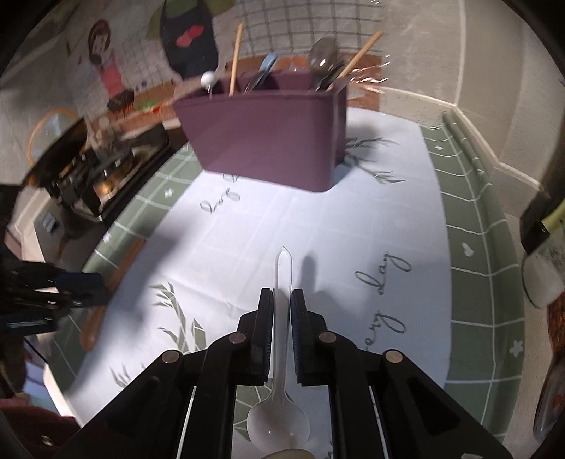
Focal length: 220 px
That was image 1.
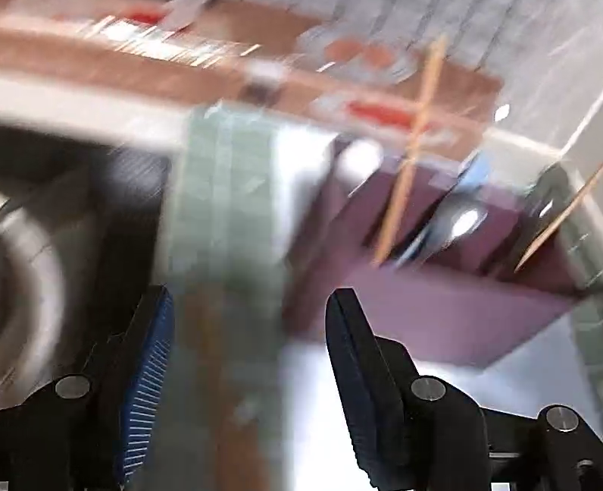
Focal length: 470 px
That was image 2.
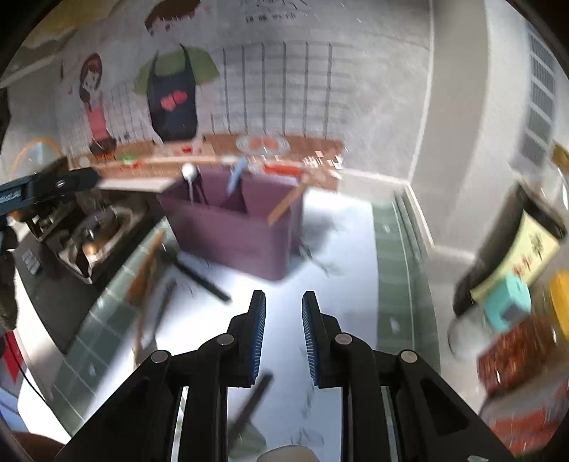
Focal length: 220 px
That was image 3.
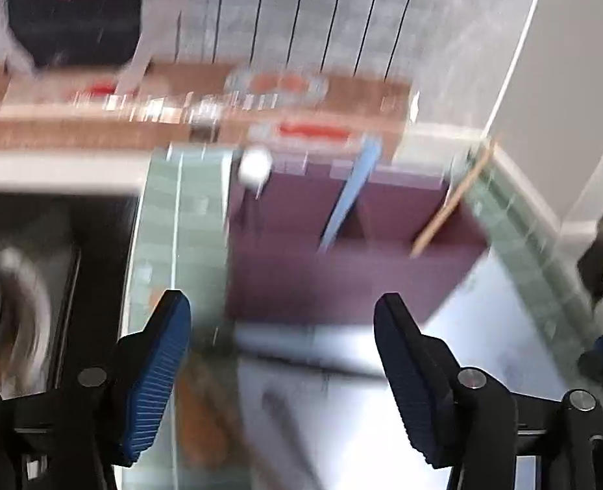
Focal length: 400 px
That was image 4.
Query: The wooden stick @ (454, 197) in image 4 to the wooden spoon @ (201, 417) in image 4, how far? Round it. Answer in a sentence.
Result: In the real scene, the wooden stick @ (454, 197) in image 4 and the wooden spoon @ (201, 417) in image 4 are separated by 0.25 m, point to point.
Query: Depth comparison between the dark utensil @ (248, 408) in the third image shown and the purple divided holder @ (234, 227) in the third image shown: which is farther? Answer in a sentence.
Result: Ranking the dark utensil @ (248, 408) in the third image shown and the purple divided holder @ (234, 227) in the third image shown by depth, the farther comes out as the purple divided holder.
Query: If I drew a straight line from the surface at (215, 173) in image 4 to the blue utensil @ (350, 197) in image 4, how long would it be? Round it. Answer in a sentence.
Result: As the crow flies, the surface at (215, 173) in image 4 to the blue utensil @ (350, 197) in image 4 is 0.20 m.
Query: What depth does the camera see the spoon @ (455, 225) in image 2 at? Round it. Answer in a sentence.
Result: Measured from the camera, the spoon @ (455, 225) in image 2 is 0.29 m away.
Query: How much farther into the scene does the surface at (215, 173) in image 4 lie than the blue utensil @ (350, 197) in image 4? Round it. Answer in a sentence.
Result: The front-to-back separation from the blue utensil @ (350, 197) in image 4 back to the surface at (215, 173) in image 4 is 0.14 m.
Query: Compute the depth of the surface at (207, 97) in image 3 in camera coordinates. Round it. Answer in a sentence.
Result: The camera is separated from the surface at (207, 97) in image 3 by 0.37 m.
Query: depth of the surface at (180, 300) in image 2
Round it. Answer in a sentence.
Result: The z-distance from the camera to the surface at (180, 300) in image 2 is 0.29 m.
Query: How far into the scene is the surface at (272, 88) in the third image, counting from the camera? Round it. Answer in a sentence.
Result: The image puts the surface at (272, 88) in the third image at a depth of 0.34 m.
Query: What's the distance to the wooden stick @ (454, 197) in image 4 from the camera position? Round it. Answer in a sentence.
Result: Judging by eye, the wooden stick @ (454, 197) in image 4 is 0.31 m from the camera.
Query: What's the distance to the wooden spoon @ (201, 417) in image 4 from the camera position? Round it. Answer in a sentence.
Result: From where the picture was taken, the wooden spoon @ (201, 417) in image 4 is about 0.25 m away.
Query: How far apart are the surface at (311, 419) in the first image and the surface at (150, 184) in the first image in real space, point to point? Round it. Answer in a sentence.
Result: The distance of the surface at (311, 419) in the first image from the surface at (150, 184) in the first image is about 0.33 m.
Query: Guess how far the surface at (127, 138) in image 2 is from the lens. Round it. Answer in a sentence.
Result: The scene depth at the surface at (127, 138) in image 2 is 0.37 m.
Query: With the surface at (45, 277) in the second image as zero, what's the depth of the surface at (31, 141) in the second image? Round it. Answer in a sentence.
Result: The range offset of the surface at (31, 141) in the second image beyond the surface at (45, 277) in the second image is 0.07 m.
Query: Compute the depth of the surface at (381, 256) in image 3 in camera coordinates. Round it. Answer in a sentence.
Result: The image puts the surface at (381, 256) in image 3 at a depth of 0.32 m.
